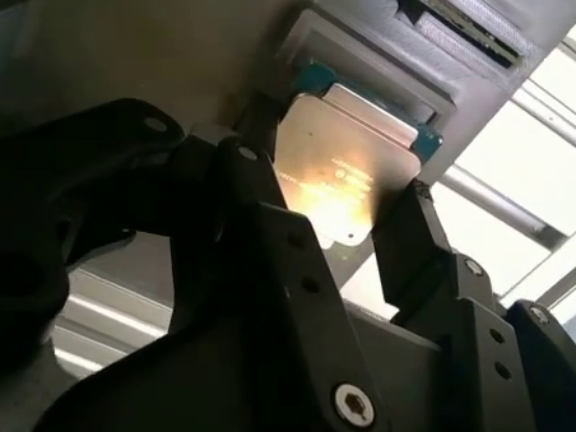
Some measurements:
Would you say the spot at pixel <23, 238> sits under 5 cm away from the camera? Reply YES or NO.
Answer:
NO
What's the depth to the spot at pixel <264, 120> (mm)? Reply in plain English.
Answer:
In camera coordinates, the spot at pixel <264, 120> has a depth of 133 mm.
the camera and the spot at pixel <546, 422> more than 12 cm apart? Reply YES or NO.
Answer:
NO
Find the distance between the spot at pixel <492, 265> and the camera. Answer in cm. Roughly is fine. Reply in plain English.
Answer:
The distance from the camera to the spot at pixel <492, 265> is 21 cm.
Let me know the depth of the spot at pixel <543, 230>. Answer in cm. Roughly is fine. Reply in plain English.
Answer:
In this image, the depth of the spot at pixel <543, 230> is roughly 20 cm.
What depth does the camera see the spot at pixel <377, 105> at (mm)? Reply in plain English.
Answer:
The spot at pixel <377, 105> sits 136 mm from the camera.
